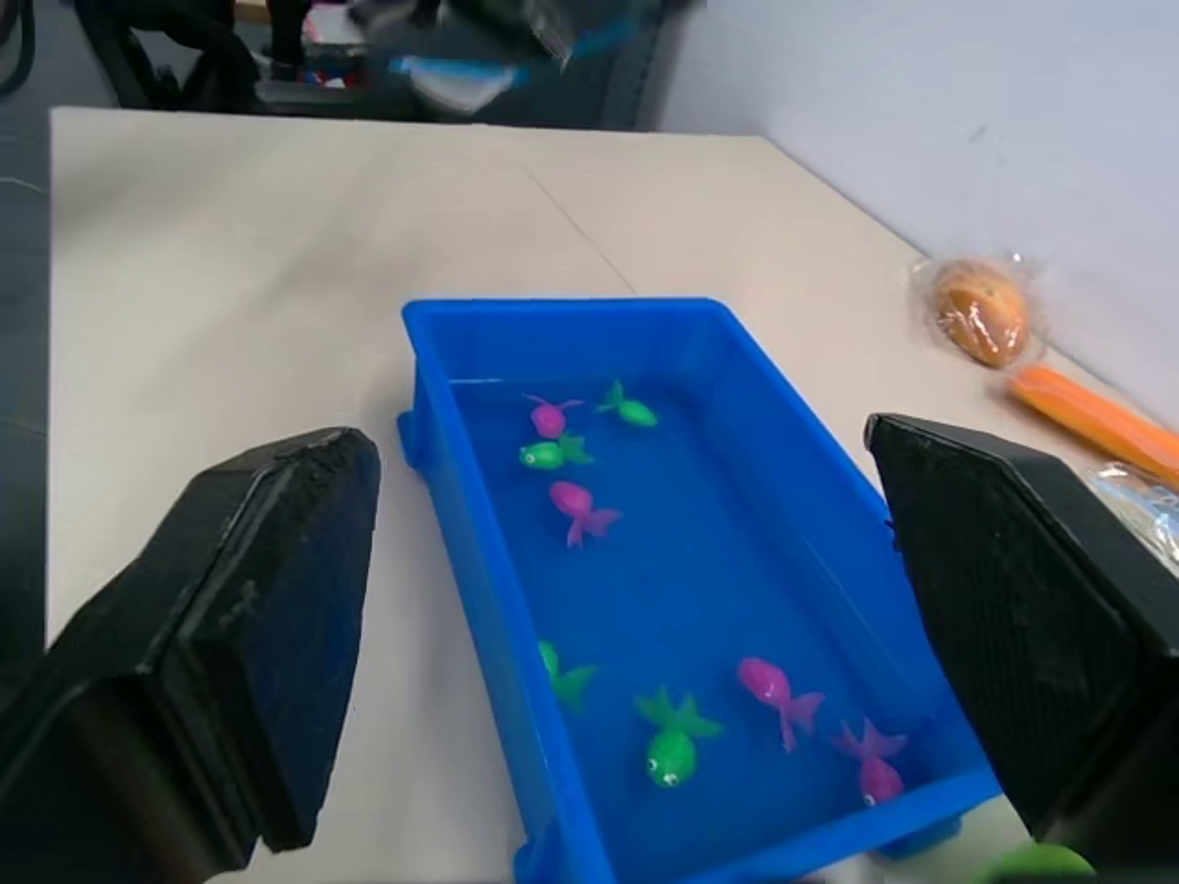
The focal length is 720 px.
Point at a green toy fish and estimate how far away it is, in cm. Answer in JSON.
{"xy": [669, 750], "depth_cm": 26.8}
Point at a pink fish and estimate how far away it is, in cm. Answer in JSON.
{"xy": [763, 680], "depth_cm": 30.0}
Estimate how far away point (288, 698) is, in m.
0.066
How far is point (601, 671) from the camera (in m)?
0.295
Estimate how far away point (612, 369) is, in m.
0.403
